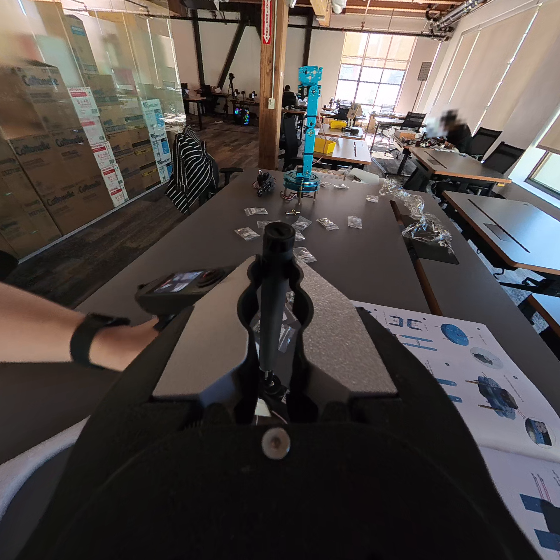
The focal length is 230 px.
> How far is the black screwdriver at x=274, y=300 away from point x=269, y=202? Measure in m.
0.658 meters
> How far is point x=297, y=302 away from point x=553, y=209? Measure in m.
4.981 meters
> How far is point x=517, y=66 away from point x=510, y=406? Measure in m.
6.977 meters
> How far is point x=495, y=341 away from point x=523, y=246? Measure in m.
1.644 meters
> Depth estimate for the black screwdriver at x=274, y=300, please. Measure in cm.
14.6 centimeters
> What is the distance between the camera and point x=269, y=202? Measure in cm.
75.0 centimeters
